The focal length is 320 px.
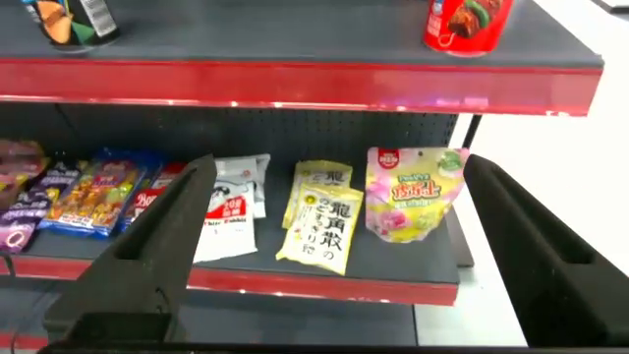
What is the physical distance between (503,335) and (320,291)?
30.68 inches

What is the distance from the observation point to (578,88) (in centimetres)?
27.2

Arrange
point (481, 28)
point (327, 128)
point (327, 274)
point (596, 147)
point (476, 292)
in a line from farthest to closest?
point (596, 147), point (476, 292), point (327, 128), point (327, 274), point (481, 28)

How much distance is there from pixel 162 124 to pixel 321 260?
0.48 meters

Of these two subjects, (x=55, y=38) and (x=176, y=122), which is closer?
(x=55, y=38)

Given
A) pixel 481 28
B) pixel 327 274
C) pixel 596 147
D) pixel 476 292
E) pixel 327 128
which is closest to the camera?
pixel 481 28

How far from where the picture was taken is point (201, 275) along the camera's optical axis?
61.3 centimetres

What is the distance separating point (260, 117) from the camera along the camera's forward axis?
71.4 cm

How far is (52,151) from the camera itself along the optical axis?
2.796 feet

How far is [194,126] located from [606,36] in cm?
293.2

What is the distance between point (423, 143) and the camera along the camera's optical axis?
74.2cm

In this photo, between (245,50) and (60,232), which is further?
(60,232)

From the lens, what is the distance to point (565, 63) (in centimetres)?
26.6

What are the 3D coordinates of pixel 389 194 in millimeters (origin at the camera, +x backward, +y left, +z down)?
(-564, -128, 27)

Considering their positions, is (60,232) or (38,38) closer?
(38,38)

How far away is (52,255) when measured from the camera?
0.64 m

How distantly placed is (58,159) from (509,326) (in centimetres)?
141.7

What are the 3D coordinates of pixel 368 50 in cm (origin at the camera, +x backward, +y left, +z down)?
(-28.4, -4.6, -11.2)

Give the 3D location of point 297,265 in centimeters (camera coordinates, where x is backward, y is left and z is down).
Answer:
(-60.7, 3.5, 16.1)

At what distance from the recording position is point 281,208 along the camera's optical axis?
0.71 m

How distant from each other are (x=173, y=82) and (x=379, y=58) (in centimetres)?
18.6

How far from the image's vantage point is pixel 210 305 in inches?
38.62

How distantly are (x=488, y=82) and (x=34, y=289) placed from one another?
1.36m
